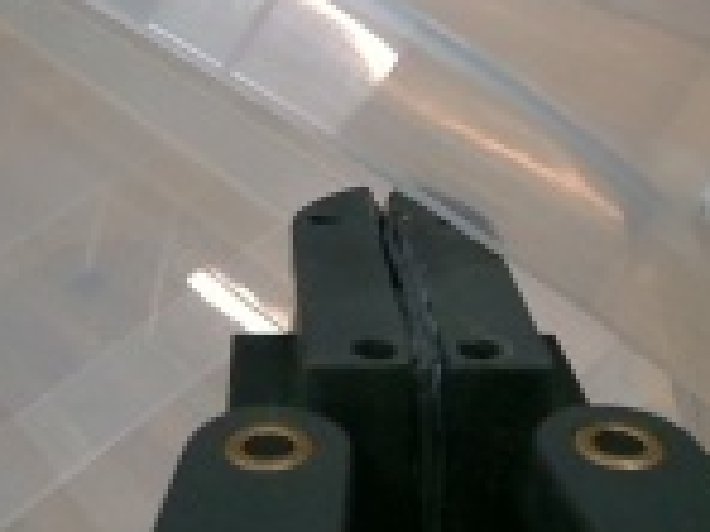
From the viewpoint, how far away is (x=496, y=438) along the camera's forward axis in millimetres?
79

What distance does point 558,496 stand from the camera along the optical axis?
0.067 meters

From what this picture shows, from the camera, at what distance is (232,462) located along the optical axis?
0.069 meters

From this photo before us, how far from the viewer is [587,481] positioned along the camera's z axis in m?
0.067

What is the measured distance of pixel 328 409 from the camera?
7.9 cm

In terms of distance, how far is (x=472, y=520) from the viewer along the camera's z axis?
80 mm

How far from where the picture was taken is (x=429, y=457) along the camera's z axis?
0.082m

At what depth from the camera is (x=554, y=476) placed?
0.068 metres
